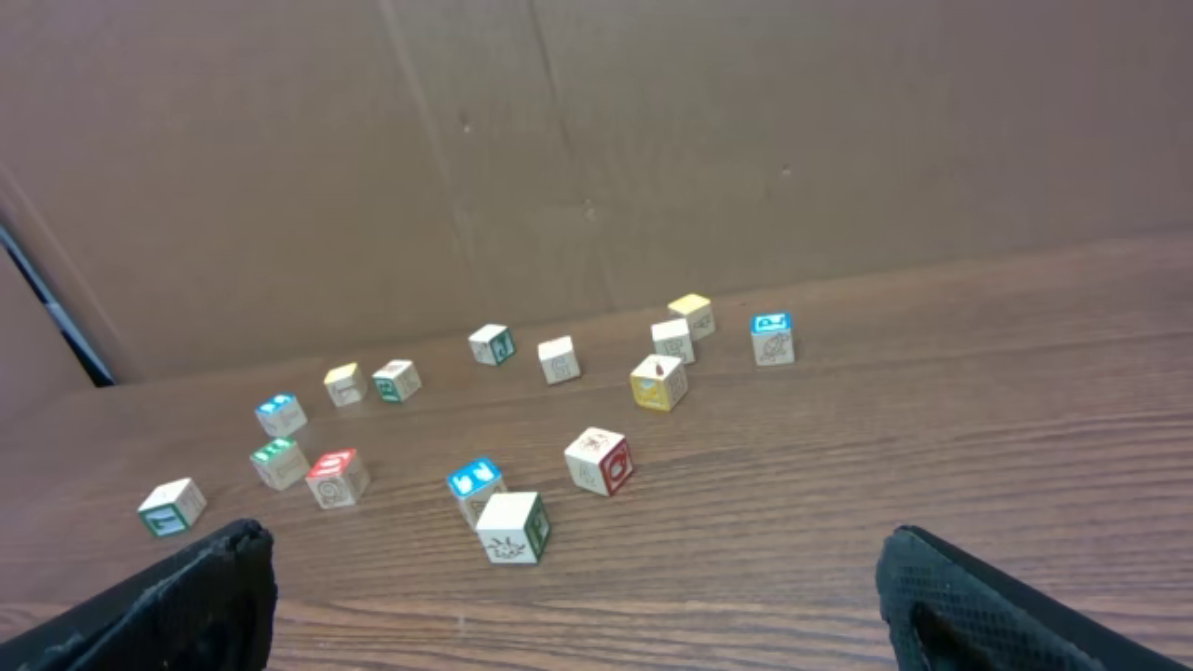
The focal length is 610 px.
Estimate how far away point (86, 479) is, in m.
0.620
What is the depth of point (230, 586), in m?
0.081
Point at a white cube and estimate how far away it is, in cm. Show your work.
Location: (172, 509)
Edge pixels: (155, 489), (190, 525)
Apparent size = √((190 - 155)² + (525 - 489)²) = 50 px
True size ≈ 4.2 cm
Distance from the camera = focal length · true size / apparent size = 610 · 4.2 / 50 = 51.2 cm
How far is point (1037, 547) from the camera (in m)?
0.278
